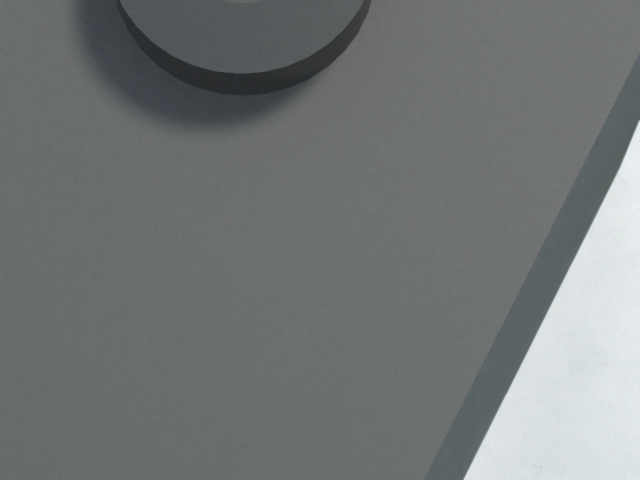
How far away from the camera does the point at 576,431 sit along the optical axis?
1.079 meters

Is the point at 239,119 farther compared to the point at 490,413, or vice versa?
the point at 490,413

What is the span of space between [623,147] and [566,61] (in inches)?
12.05

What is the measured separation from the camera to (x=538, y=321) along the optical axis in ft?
3.347

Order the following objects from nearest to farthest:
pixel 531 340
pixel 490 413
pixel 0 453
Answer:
pixel 0 453 → pixel 490 413 → pixel 531 340

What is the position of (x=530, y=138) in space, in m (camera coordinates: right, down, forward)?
(0.055, -0.027, 0.695)

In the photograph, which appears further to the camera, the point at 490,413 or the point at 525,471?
the point at 525,471

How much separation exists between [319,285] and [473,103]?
0.064 metres

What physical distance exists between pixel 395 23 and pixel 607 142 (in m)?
0.118

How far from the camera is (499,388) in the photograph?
94.2cm

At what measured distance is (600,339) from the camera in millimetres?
1088

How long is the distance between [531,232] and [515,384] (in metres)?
0.401

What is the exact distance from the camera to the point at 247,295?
0.685 metres

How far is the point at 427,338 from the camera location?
0.682 meters

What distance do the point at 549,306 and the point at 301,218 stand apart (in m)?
0.399

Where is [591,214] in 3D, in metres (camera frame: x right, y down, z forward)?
(0.104, -0.010, 1.019)

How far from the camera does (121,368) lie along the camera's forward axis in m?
0.680

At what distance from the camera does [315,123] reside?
69.6cm

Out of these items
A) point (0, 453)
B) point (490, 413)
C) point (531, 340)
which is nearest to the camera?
point (0, 453)

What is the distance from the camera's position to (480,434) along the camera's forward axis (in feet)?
3.255

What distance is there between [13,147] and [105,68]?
0.032m

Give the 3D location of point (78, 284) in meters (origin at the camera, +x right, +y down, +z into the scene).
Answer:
(-0.062, 0.011, 0.685)
